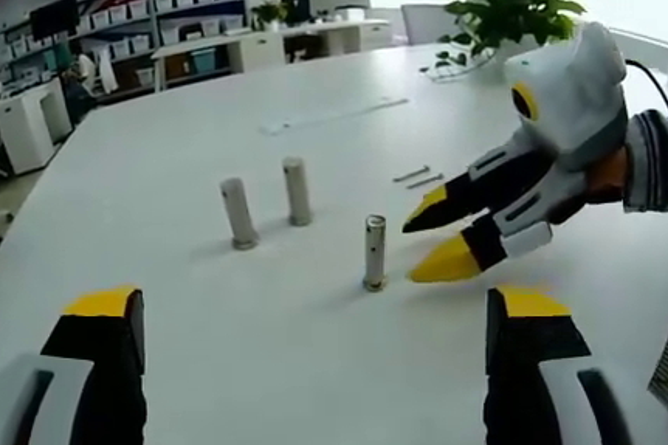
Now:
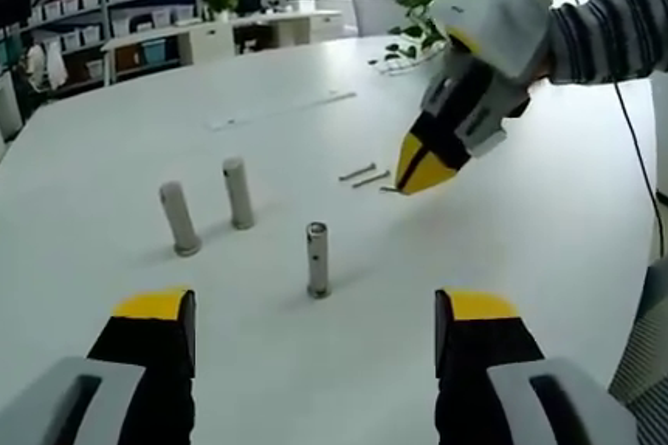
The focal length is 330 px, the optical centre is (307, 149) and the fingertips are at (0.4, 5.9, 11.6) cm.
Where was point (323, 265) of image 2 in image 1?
[379, 258]
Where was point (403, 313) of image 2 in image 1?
[460, 308]
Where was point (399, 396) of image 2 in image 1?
[449, 389]
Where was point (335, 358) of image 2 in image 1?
[388, 350]
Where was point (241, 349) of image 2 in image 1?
[294, 339]
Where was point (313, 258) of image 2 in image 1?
[371, 249]
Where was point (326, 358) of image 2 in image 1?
[379, 350]
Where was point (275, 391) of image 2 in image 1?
[326, 381]
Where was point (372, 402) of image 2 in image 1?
[423, 394]
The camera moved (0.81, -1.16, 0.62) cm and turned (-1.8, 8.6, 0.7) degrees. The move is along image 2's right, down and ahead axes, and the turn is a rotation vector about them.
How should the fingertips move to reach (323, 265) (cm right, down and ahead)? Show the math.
Match in image 1: (379, 258)
Lens distortion: small
With the camera's turn undone = (379, 258) rotated by (1.8, -8.6, -0.7) degrees = (329, 244)
Shift in y = 244 - 265 = -21 px
Pixels from centre = 244 - 149 = 95 px
Depth = (focal length * move down - pixels from centre * move ahead) / shift = (330 * (-1.16) - 95 * 0.62) / (-21) = (-382.8 - 58.9) / (-21) = -441.7 / (-21) = 21.0 cm
Right of the camera: about 1.1 cm
Down from the camera: about 7.7 cm
From the fingertips = (right, down, depth) - fingertips = (1.1, 7.7, 21.0) - (0.4, 5.9, 11.6) = (0.7, 1.8, 9.4) cm
Between the fingers? no
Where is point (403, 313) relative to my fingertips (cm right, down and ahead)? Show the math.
Match in image 1: (460, 308)
Lens distortion: too large to triangulate
Estimated depth: about 20.5 cm
Right of the camera: about 6.8 cm
Down from the camera: about 11.5 cm
From the fingertips = (right, down, depth) - fingertips = (6.8, 11.5, 20.5) - (0.4, 5.9, 11.6) = (6.4, 5.6, 8.9) cm
Between the fingers? no
